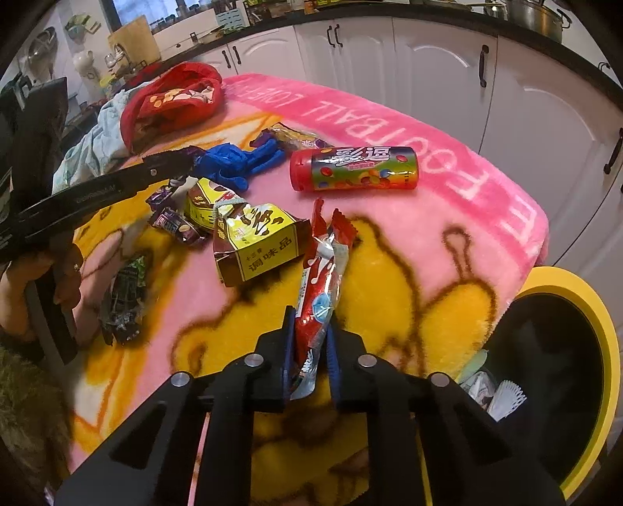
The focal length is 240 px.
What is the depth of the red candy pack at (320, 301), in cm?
11.1
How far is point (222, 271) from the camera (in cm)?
11.6
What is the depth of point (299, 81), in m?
0.37
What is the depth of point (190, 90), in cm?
27.3
